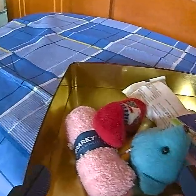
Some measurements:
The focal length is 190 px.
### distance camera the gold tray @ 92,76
33.8 centimeters.

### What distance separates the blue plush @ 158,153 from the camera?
18.3 centimeters.

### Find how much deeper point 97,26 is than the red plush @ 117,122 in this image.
39.7 centimeters.

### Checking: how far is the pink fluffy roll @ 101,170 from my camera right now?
17.7 centimeters.

